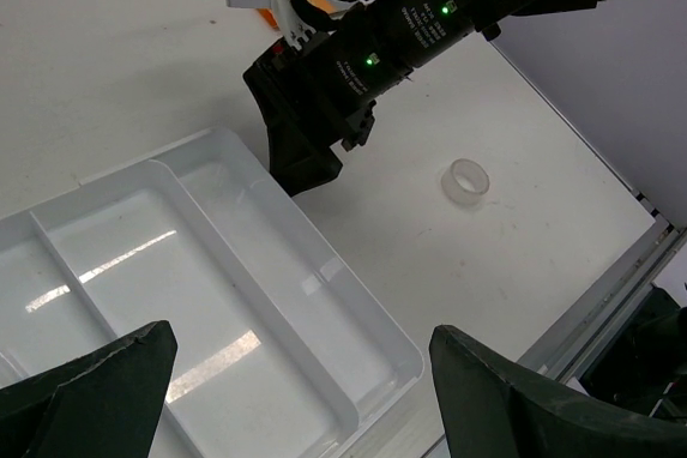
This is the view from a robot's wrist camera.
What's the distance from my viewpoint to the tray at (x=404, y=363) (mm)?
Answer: Roughly 387 mm.
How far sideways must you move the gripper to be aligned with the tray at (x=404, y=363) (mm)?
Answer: Right 77 mm.
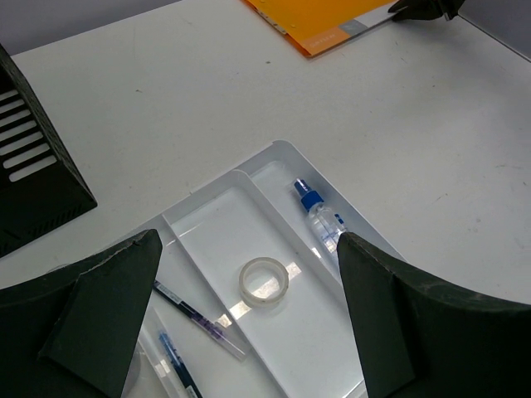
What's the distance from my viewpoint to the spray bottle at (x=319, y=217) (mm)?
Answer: Roughly 382 mm.
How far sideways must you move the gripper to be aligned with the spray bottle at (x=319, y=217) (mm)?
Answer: Right 74 mm.
